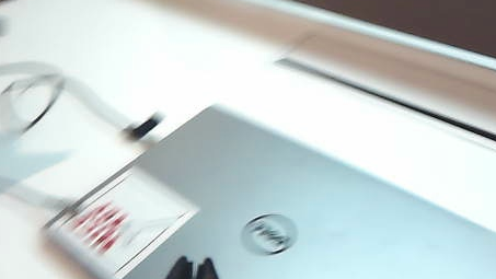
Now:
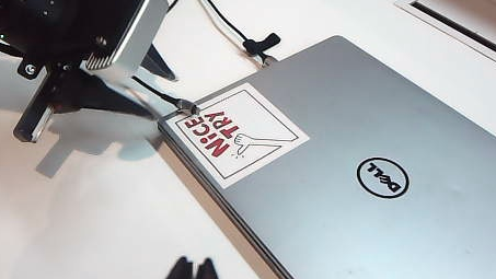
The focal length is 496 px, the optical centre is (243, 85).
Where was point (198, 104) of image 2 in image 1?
[84, 200]
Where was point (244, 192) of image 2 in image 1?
out of view
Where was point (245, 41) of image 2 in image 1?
[126, 126]
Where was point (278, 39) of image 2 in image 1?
[162, 116]
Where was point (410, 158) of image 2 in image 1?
[291, 208]
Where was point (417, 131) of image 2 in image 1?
[296, 180]
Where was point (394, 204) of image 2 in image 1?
[283, 257]
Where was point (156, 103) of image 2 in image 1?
[40, 210]
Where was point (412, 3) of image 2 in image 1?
[280, 60]
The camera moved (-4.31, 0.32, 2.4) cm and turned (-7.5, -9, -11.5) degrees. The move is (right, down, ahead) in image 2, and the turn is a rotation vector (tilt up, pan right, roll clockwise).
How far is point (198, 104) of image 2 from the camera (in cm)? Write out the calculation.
Same point in image 1: (84, 200)
Lens distortion: small
Without the rotation = (84, 200) rotated by (7.5, 9, 11.5) degrees = (156, 106)
Parallax in x = 156 - 198 = -42 px
Pixels from centre = 156 - 243 = -87 px
Depth = (focal length × move right - pixels from centre × move ahead) / parallax = (496 × (-4.31) - (-87) × 2.4) / (-42) = (-2137.76 - (-208.8)) / (-42) = -1928.96 / (-42) = 45.9 cm
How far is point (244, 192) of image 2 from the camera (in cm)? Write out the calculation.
Same point in image 1: out of view, so can't triangulate
Depth ≈ 38.2 cm
